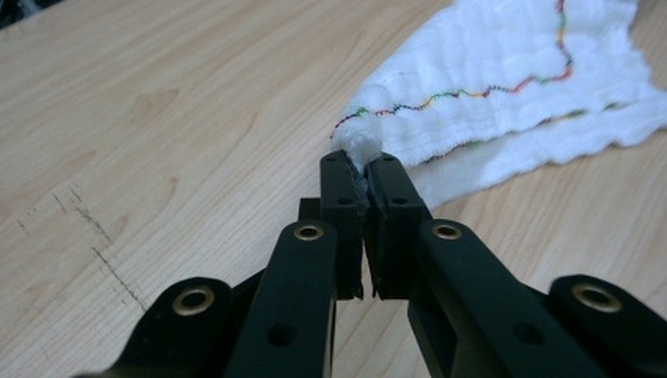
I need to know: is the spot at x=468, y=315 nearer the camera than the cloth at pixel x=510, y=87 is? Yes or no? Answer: yes
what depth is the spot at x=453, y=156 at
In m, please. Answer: The spot at x=453, y=156 sits about 0.188 metres away.
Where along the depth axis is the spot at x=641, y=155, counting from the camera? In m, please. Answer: Depth: 0.193 metres.
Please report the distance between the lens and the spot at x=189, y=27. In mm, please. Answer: 278 millimetres from the camera.
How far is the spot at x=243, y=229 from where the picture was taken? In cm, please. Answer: It's about 17.8 centimetres away.
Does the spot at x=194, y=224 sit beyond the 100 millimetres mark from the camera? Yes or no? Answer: yes
